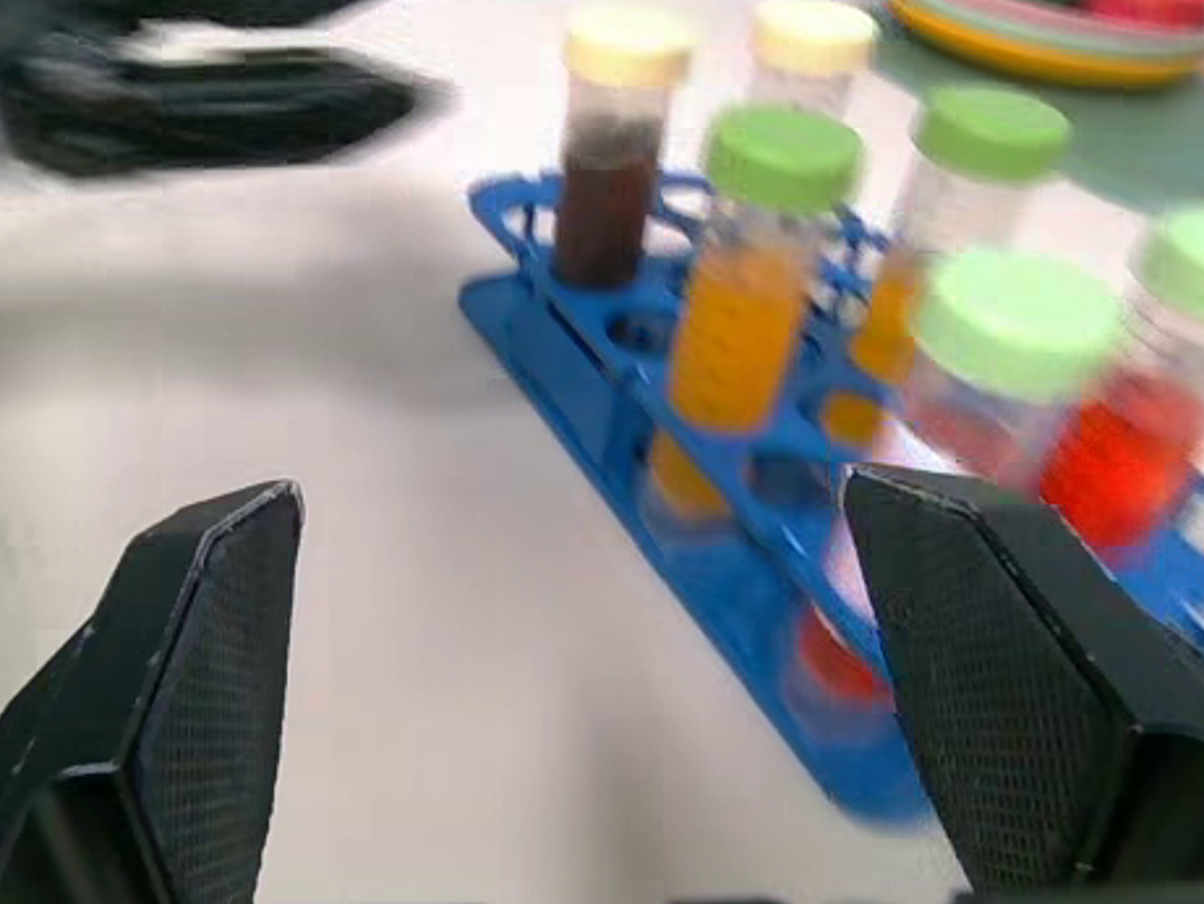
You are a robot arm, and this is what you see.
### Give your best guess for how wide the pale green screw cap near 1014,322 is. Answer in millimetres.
30 mm or so.

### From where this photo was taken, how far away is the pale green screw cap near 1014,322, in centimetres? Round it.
Estimated at 17 cm.

